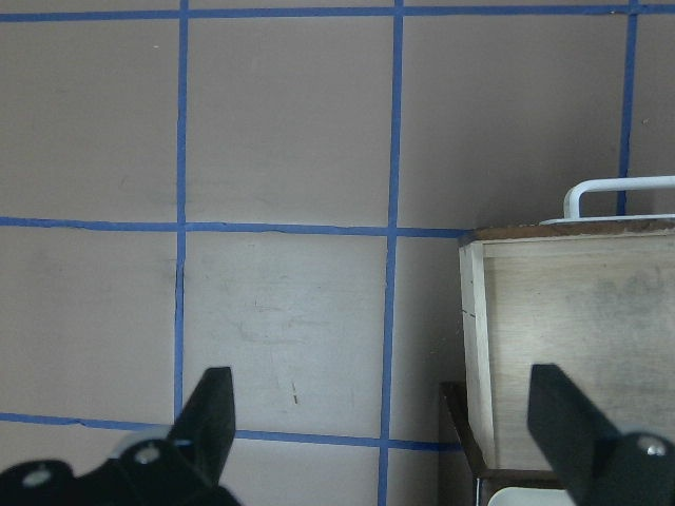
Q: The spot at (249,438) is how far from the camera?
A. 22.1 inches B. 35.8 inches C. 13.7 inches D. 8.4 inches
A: A
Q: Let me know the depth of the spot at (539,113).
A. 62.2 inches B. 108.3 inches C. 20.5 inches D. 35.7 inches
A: C
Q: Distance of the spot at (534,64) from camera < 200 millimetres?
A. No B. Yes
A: A
